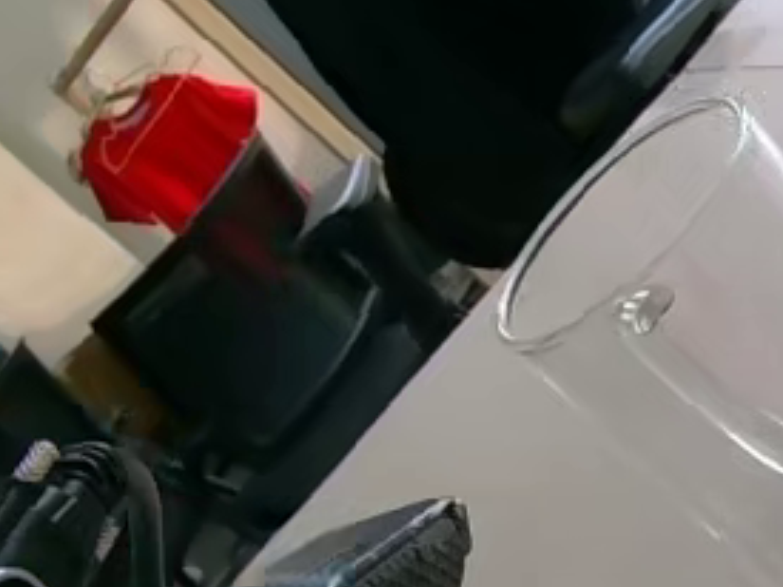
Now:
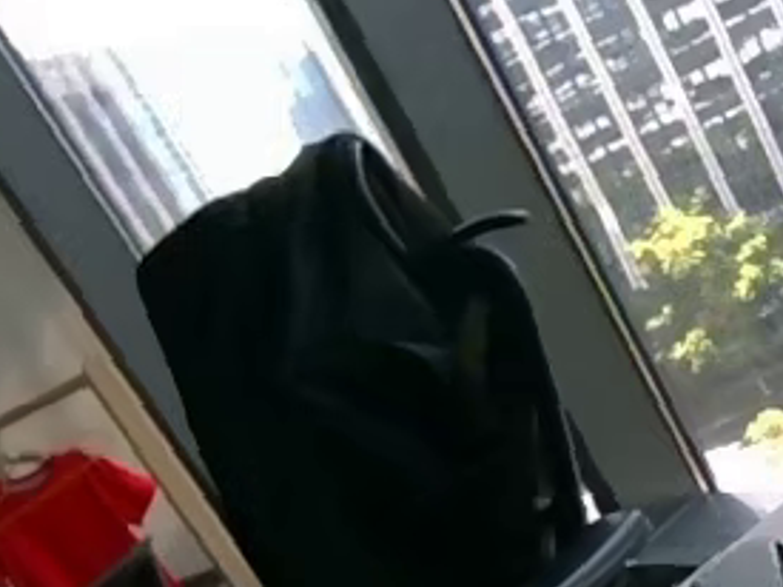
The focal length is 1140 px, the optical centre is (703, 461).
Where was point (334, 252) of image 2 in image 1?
out of view
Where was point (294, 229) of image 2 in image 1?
out of view
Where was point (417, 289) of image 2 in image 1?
out of view
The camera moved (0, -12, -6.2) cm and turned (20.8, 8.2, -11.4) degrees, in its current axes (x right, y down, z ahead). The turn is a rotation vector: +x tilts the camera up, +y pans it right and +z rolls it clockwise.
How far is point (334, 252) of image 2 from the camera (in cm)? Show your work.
Same point in image 1: out of view, so can't triangulate
Depth by eye ≈ 94.0 cm
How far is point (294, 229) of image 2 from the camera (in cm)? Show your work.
Same point in image 1: out of view, so can't triangulate
Depth by eye ≈ 93.6 cm
